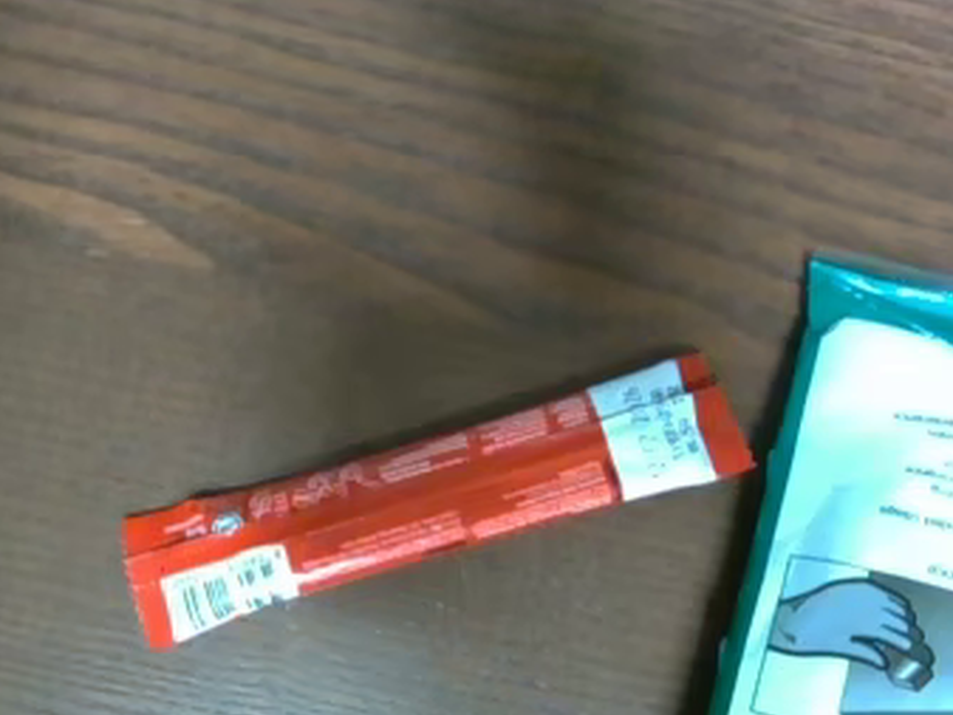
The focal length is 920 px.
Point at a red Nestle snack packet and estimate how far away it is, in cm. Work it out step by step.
Location: (247, 549)
Endpoints: (131, 586), (729, 406)
Apparent size = sqrt((729 - 131)^2 + (586 - 406)^2) = 625 px
Real size: about 15.8 cm
Distance = focal length * real size / apparent size = 920 * 15.8 / 625 = 23.3 cm
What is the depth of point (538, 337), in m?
0.243
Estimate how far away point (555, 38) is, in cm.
25.3
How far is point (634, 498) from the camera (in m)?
0.238
